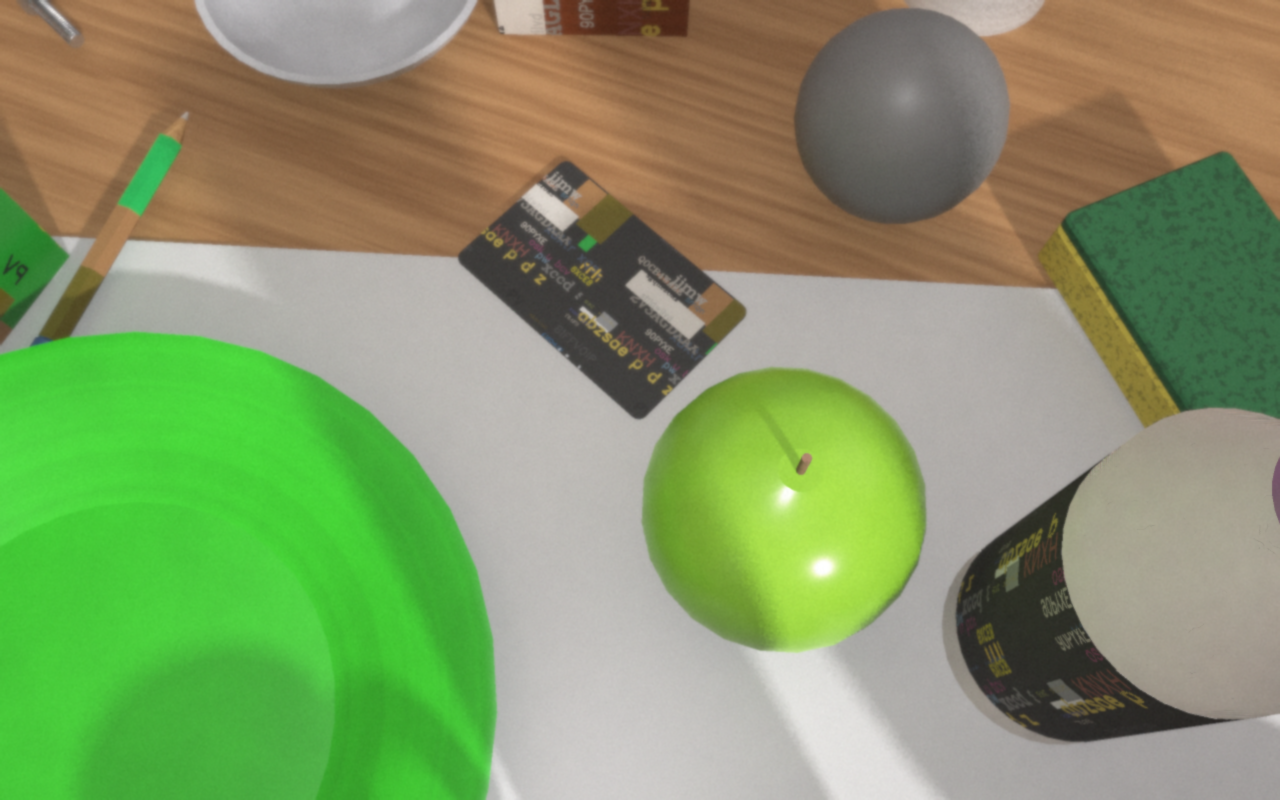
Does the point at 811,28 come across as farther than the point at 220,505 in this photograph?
Yes

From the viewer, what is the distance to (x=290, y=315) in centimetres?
36.2

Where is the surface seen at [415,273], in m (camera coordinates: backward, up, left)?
(-0.367, 0.043, 0.076)

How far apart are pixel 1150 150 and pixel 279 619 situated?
33.3 centimetres

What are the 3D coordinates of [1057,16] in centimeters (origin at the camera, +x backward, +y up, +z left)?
(-40.9, 14.4, -15.6)

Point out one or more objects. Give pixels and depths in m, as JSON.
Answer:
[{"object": "pencil", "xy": [113, 235], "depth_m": 0.362}, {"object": "sponge", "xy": [1178, 289], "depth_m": 0.336}]

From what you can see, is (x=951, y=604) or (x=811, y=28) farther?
(x=811, y=28)

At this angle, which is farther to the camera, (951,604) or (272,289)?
(272,289)

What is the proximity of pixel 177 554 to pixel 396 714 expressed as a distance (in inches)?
3.36

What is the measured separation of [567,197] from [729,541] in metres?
0.16

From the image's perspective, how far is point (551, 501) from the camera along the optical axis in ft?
1.11

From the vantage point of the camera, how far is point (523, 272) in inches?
14.44

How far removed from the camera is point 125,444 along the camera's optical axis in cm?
33.5

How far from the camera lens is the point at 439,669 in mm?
305

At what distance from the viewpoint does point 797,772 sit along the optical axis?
31.3 centimetres

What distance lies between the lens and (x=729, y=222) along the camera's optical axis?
37.7cm

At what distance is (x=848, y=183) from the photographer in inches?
13.32

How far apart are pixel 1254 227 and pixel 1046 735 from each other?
173mm
